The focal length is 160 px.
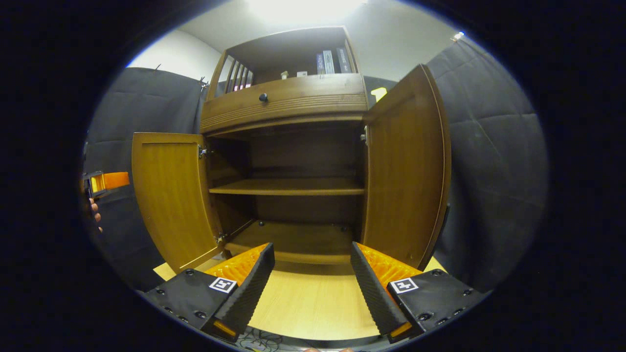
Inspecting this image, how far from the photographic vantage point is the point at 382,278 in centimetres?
7.4

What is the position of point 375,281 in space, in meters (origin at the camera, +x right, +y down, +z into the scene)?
(0.037, 0.069, 0.070)

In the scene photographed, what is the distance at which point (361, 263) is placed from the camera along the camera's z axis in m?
0.106

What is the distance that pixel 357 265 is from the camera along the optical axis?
4.50 inches

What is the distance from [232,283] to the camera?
0.063 metres

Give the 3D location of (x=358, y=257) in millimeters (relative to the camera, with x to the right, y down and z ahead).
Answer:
(39, 77, 119)

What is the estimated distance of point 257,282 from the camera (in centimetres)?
8.8

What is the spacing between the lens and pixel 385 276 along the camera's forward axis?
0.245ft

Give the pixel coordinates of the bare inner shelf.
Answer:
[288, 187]

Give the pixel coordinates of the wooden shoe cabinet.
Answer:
(288, 105)

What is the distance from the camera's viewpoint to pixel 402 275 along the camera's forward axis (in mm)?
72

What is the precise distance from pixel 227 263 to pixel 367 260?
0.111 metres

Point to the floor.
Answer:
(313, 297)

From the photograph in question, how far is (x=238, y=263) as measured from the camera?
3.93 inches
